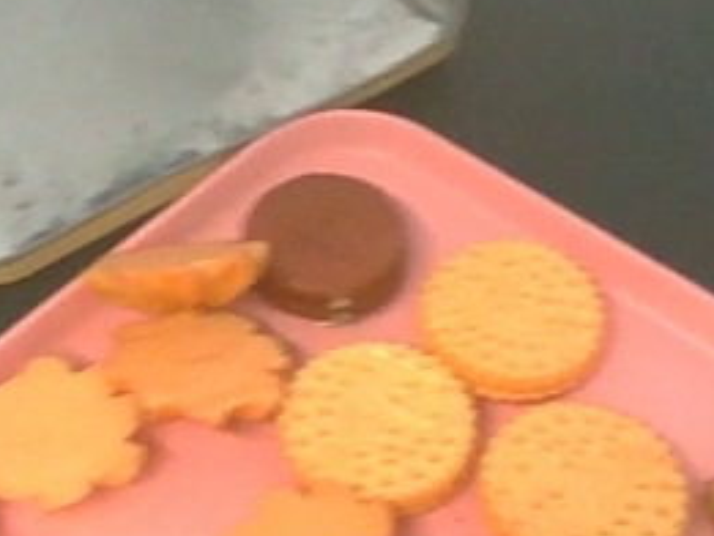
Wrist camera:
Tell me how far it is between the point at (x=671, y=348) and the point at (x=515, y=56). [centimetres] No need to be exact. 12 cm.
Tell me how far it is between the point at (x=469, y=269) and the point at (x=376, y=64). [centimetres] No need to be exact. 9 cm.
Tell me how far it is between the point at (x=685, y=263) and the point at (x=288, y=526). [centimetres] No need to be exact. 14 cm.
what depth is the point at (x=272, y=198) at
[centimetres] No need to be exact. 32 cm.
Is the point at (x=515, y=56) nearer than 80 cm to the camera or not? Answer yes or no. Yes.
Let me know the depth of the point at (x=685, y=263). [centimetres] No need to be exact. 34 cm.
